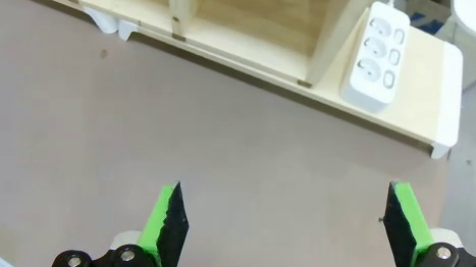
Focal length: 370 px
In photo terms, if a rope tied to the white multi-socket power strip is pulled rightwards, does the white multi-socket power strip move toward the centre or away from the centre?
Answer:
Away from the centre.
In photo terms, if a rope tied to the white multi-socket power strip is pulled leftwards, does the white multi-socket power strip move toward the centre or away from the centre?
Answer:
Toward the centre.
